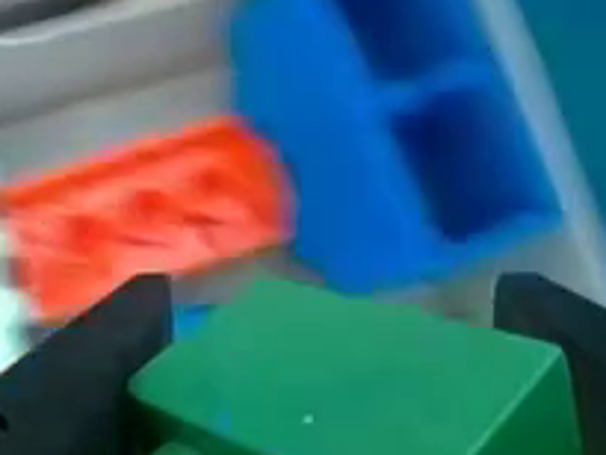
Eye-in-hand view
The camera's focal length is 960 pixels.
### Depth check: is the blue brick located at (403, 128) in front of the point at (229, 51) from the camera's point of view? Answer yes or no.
Yes.

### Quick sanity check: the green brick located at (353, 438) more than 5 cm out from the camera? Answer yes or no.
Yes.

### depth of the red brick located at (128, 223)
Roughly 0.217 m.

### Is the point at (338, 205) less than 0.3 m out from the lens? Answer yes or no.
Yes.

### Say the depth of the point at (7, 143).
Roughly 0.232 m.

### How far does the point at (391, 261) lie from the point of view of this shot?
Roughly 0.183 m.

